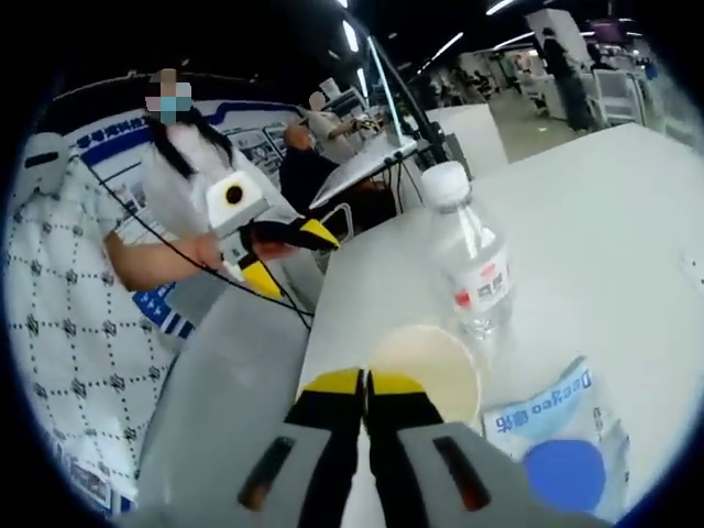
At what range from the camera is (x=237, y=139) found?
2.197 meters

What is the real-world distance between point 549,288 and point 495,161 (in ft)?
6.272

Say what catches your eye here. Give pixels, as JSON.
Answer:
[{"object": "blue-and-white packet", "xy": [561, 435]}]

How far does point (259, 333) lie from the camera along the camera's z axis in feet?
1.108

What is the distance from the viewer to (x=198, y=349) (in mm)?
262

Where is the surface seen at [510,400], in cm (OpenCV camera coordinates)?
(13.3, 12.0, 14.9)

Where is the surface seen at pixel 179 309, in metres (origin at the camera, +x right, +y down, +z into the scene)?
(-1.131, 0.262, 1.085)

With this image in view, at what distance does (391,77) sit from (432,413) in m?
0.649

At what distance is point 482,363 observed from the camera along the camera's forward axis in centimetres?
19.6

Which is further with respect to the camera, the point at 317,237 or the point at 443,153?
the point at 443,153

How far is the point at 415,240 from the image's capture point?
0.429 m

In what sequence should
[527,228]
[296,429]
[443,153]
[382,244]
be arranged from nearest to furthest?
1. [296,429]
2. [527,228]
3. [382,244]
4. [443,153]

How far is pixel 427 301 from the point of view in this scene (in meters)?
0.301

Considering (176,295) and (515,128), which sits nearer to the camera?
(176,295)

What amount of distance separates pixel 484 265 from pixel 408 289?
0.644 ft

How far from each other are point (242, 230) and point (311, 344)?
0.701ft

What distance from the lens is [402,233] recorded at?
47.2 cm

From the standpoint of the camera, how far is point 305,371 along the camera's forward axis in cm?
32.1
